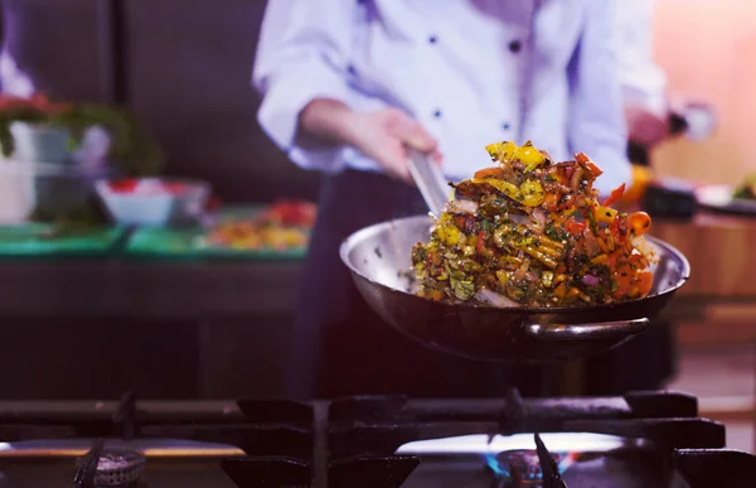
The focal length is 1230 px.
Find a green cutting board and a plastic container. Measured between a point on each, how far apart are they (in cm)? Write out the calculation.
Green cutting board: at (197, 245), depth ≈ 206.5 cm
Plastic container: at (154, 201), depth ≈ 218.1 cm
Offset across the image ≈ 12.2 cm
Depth offset = 218.1 - 206.5 = 11.6 cm
Total distance = sqrt(offset across the image^2 + depth offset^2) = sqrt(12.2^2 + 11.6^2) = 16.8 cm
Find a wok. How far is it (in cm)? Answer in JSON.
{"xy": [486, 322], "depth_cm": 114.9}
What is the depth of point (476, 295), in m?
1.183
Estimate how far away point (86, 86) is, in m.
2.521
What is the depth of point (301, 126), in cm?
162.9
